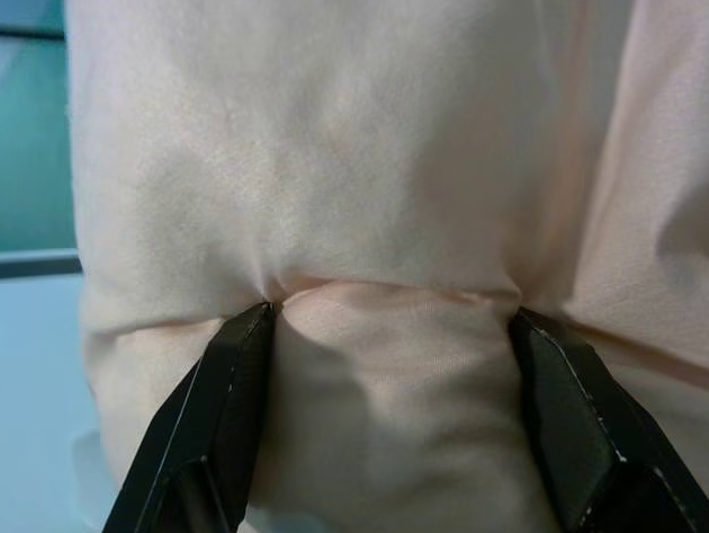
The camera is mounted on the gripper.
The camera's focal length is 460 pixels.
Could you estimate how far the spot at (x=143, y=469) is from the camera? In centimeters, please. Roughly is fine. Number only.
7
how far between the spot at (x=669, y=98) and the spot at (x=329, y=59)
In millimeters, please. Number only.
60
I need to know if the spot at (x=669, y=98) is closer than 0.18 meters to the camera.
yes
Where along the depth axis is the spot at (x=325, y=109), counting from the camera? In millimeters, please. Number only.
78
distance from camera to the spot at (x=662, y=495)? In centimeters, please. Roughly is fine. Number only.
6
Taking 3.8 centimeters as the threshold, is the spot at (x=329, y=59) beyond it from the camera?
yes
